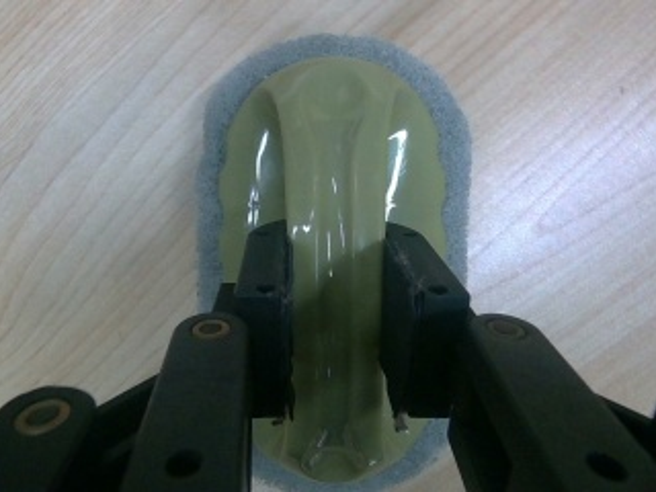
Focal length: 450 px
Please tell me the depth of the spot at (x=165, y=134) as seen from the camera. 5.7 in
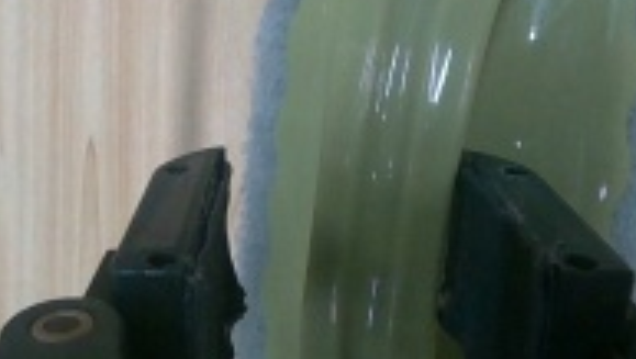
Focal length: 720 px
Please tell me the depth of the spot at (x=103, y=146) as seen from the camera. 9.0 in
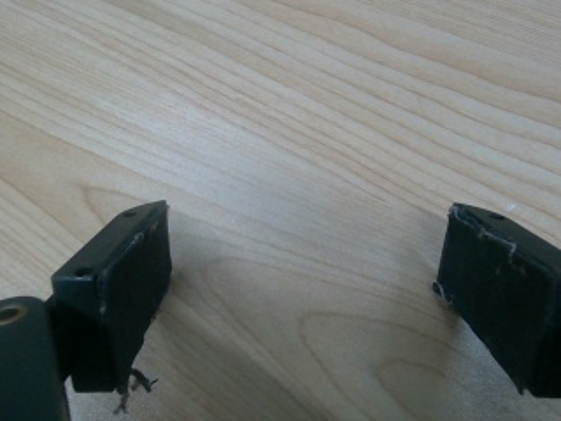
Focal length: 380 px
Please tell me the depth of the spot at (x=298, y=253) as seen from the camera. 4.5 in
